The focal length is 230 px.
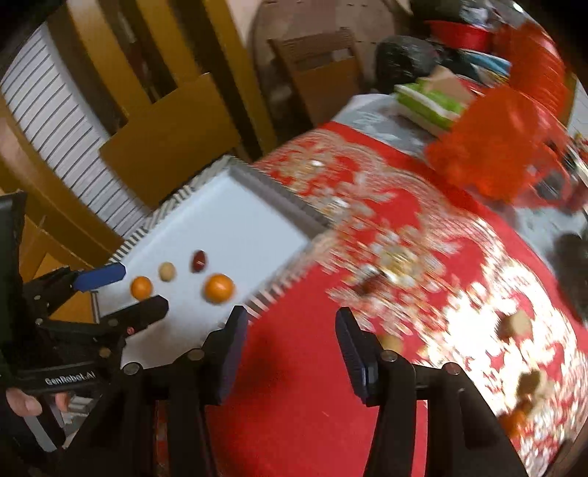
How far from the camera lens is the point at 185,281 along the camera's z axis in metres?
0.26

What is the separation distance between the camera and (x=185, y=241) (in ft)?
0.98

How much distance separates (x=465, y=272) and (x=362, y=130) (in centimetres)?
30.2

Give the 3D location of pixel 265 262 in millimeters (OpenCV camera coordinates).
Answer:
(-28, 11, 253)

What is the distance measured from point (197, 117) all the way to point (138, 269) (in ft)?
1.60

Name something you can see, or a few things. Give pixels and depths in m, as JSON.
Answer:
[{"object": "red tablecloth", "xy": [305, 411], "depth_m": 0.168}]

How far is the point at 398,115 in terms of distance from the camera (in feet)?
1.21

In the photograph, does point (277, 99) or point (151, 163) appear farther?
point (277, 99)

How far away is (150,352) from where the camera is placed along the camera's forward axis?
8.79 inches

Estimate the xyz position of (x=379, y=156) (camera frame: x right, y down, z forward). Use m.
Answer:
(0.137, -0.148, 0.305)

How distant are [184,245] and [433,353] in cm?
33.1

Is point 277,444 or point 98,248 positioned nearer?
point 277,444

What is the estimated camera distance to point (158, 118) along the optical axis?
47.2cm

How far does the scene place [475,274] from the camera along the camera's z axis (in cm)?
18.8

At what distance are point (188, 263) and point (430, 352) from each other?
0.30 metres

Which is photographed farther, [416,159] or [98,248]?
[98,248]

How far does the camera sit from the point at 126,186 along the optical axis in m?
0.56

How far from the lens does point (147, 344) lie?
22.9 centimetres
